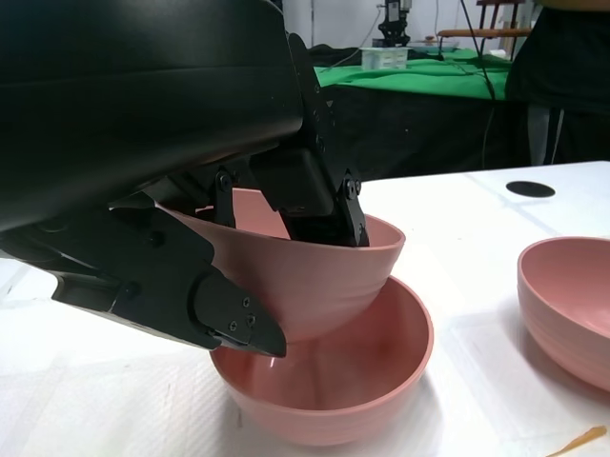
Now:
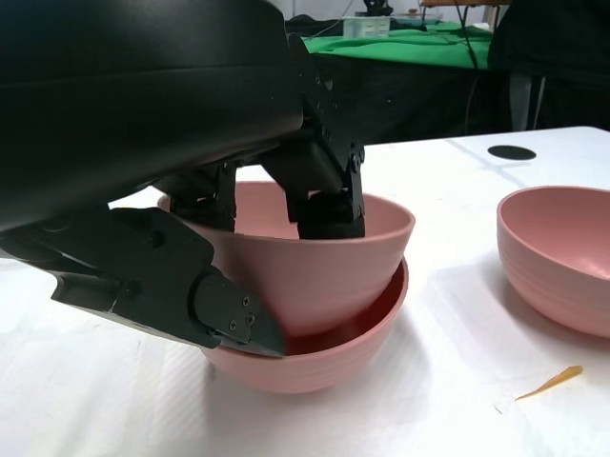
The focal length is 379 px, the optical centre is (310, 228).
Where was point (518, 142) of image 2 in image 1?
[536, 177]
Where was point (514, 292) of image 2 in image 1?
[534, 344]
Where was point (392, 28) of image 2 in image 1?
[409, 57]
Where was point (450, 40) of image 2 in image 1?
[467, 71]
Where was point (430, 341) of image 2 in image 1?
[451, 393]
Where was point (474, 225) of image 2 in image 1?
[493, 267]
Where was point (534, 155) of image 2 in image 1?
[553, 192]
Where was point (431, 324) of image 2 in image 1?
[452, 374]
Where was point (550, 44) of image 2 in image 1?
[568, 78]
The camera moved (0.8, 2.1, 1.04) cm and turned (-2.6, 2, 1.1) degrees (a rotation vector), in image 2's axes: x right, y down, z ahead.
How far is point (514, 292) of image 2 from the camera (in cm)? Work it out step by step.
Same point in image 1: (534, 344)
Lens distortion: small
With the camera's turn undone = (534, 344) rotated by (2.6, -2, -1.1) degrees = (516, 319)
Parallax in y = 319 - 292 = 27 px
Pixels from centre = 319 - 228 = 91 px
Depth = (focal length * move down - pixels from centre * move ahead) / parallax = (379 * 2.1 - 91 * 1.04) / 27 = (795.9 - 94.64) / 27 = 701.26 / 27 = 26.0 cm
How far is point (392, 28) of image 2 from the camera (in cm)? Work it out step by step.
Same point in image 1: (409, 57)
Lens distortion: small
With the camera's turn undone = (409, 57) rotated by (2.6, -2, -1.1) degrees = (393, 36)
Parallax in y = 36 - 28 = 8 px, too small to triangulate
Estimated depth ~ 111.3 cm
